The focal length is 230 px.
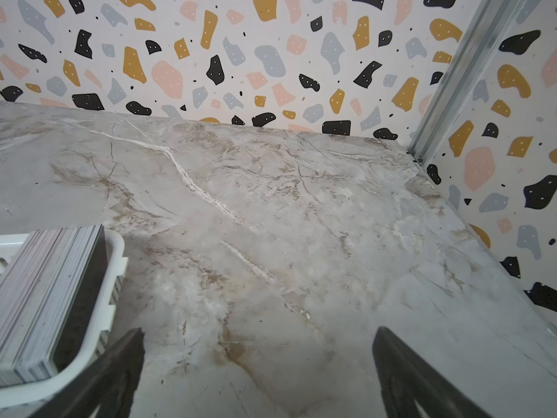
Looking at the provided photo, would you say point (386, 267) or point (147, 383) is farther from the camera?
point (386, 267)

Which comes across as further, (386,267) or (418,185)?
(418,185)

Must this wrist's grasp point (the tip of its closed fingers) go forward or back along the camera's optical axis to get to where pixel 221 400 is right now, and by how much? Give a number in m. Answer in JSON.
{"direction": "forward", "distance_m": 0.052}

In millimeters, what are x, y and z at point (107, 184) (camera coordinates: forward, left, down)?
(275, 214, -28)

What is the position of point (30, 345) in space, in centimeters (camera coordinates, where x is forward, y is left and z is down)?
(10.4, 12.1, 6.2)

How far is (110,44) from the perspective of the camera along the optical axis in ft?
1.239

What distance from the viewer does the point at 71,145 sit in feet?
1.064

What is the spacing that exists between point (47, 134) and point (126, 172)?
175 millimetres

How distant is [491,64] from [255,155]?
36.7 centimetres

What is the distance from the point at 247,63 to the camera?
1.310ft

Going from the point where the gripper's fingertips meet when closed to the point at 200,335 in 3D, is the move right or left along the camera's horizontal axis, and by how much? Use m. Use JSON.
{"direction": "left", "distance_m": 0.052}

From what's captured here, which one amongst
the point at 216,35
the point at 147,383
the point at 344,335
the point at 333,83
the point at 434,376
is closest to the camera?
the point at 434,376

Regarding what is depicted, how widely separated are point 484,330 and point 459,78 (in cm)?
35.8

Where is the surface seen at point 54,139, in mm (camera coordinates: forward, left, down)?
(328, 344, -99)

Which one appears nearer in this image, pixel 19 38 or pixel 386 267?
pixel 386 267

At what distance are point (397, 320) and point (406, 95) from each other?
0.374 metres

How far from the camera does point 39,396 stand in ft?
0.339

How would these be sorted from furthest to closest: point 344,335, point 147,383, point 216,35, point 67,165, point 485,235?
point 216,35 > point 485,235 > point 67,165 > point 344,335 > point 147,383

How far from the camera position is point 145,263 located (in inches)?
8.11

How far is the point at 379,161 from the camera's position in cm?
40.9

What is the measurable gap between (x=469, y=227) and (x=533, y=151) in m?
0.111

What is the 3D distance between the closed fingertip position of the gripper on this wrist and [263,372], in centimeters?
8.7

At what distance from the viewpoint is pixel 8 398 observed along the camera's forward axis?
101 mm

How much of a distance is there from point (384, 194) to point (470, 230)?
0.338 ft

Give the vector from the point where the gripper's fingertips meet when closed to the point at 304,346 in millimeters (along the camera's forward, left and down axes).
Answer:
(84, -26, 46)

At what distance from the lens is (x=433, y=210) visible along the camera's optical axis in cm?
32.8

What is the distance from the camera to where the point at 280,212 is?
0.927 ft
